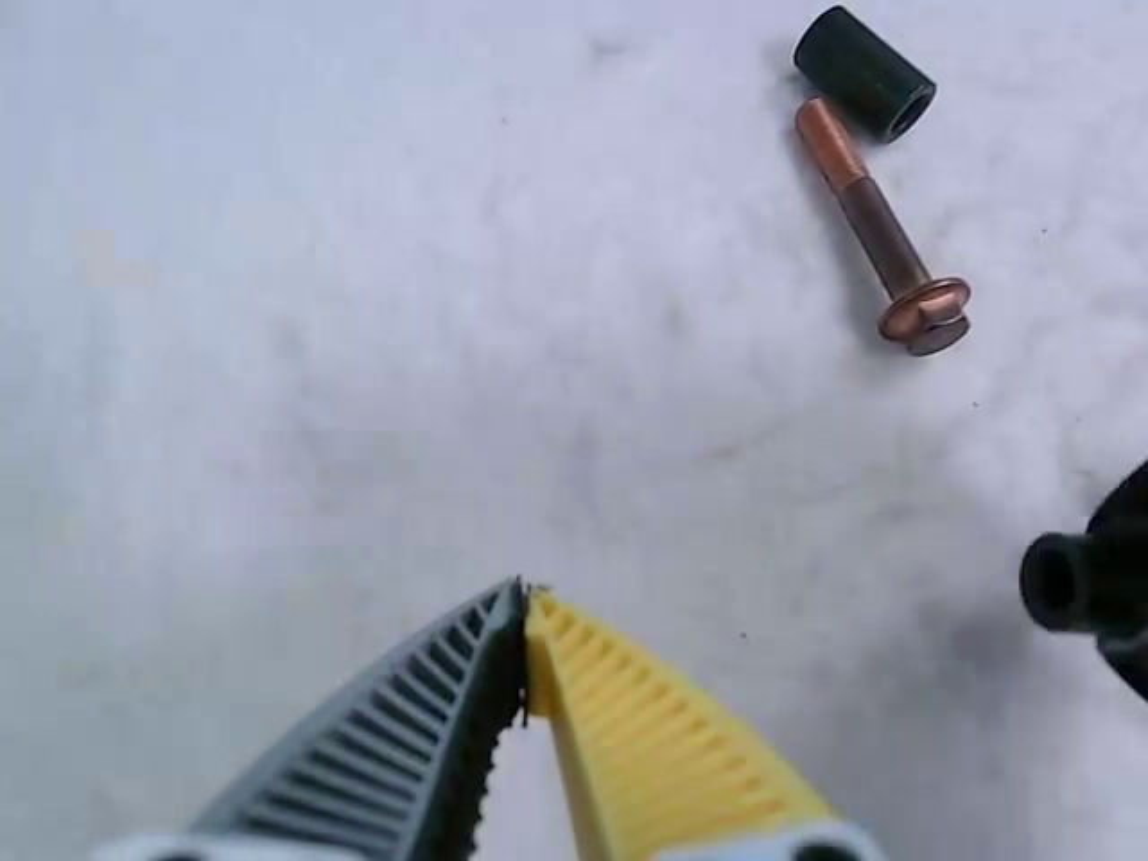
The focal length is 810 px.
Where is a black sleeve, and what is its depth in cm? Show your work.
Pixel: (861, 74)
Edges: (808, 30), (915, 120)
Size in the image = √((915 − 808)² + (120 − 30)²) = 140 px
Actual size ≈ 3.6 cm
Distance from the camera = focal length × actual size ÷ size in the image = 810 × 3.6 ÷ 140 = 20.8 cm
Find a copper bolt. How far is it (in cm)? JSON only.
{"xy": [883, 223], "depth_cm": 19.1}
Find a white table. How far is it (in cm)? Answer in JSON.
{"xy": [325, 323], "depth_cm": 19.0}
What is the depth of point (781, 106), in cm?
21.2
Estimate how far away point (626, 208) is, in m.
0.199
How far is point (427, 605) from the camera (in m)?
0.168
